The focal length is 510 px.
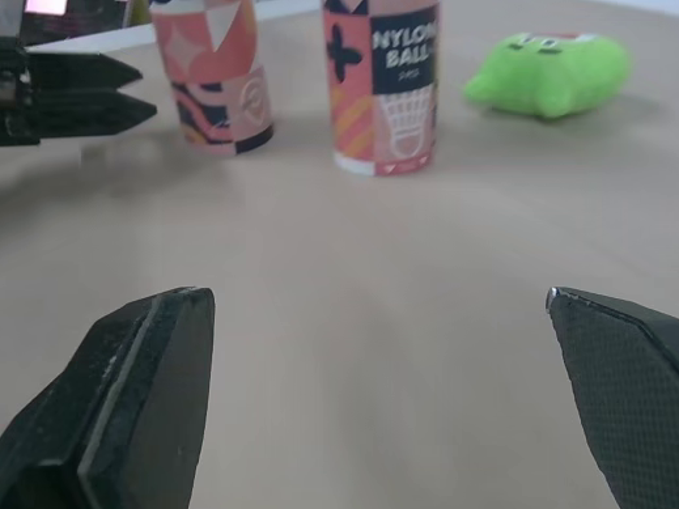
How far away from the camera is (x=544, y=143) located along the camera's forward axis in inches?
12.82

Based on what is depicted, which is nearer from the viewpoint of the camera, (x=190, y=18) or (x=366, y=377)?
(x=366, y=377)

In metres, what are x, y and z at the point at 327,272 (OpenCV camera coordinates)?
(-0.006, 0.008, 0.238)

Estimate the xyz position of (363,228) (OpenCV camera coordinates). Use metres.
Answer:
(0.012, -0.014, 0.266)

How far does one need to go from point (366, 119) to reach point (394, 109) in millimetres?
16

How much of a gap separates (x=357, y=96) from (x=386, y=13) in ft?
0.147

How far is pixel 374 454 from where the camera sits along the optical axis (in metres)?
0.160

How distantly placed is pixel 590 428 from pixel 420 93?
22.7 centimetres

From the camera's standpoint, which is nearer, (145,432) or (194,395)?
(145,432)

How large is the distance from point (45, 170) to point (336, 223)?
21.9cm

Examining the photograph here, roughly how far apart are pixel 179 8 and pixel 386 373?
237 millimetres

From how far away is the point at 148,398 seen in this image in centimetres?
6.2

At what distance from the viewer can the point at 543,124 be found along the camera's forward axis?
34.7cm

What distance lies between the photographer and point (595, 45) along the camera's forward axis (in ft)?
1.082

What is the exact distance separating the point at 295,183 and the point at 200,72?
8.9 centimetres

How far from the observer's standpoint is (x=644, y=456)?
0.072 metres

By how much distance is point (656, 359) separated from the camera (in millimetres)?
69

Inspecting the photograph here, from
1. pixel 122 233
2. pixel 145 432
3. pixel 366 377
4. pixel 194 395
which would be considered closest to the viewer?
pixel 145 432

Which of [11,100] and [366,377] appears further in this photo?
[11,100]

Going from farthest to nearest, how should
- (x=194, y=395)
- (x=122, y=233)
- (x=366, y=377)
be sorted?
(x=122, y=233), (x=366, y=377), (x=194, y=395)

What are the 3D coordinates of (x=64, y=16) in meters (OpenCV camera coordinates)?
(-0.485, -0.420, 0.894)

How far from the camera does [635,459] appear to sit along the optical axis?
0.243 ft

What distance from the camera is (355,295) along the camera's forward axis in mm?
224
